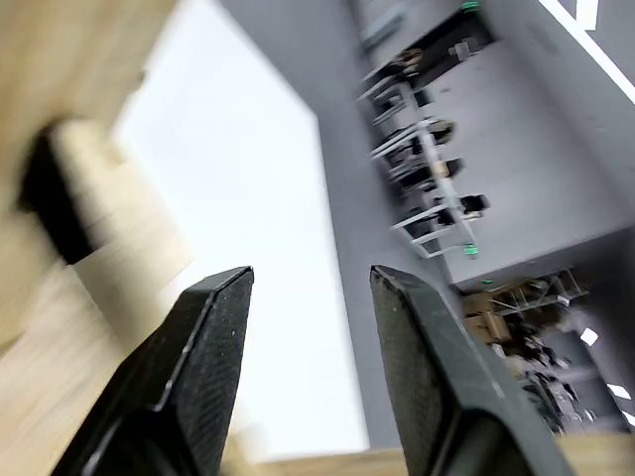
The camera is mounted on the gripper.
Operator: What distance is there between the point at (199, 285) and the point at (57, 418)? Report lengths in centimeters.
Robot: approximately 14.4 cm
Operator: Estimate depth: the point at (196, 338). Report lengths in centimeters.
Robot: approximately 6.1 cm
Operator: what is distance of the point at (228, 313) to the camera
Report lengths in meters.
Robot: approximately 0.077 m
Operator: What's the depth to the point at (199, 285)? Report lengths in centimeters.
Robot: approximately 8.0 cm
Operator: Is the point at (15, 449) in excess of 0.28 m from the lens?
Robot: no
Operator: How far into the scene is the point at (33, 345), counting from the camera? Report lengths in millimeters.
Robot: approximately 155 mm
